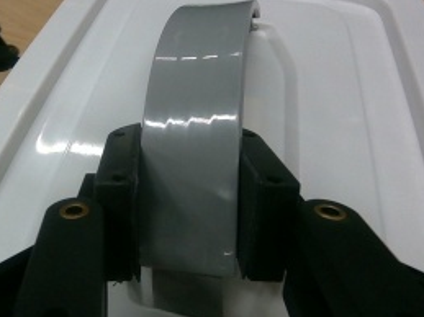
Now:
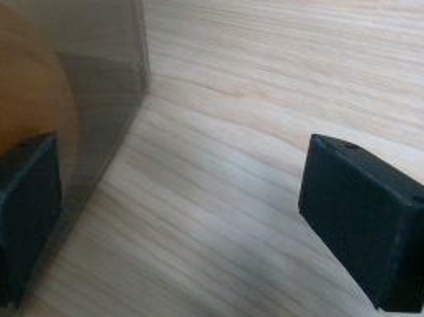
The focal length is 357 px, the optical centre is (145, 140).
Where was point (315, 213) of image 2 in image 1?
on the gripper
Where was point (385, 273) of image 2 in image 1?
on the gripper
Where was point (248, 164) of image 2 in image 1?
hidden
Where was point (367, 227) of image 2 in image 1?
on the gripper
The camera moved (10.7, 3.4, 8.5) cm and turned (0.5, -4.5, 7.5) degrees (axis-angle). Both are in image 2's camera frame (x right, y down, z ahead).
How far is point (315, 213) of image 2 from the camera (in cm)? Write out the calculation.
Match in image 1: it moves with the camera, so can't triangulate
Depth by eye ≈ 9.2 cm
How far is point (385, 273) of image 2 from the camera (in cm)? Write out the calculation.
Match in image 1: it moves with the camera, so can't triangulate
Depth by eye ≈ 6.8 cm
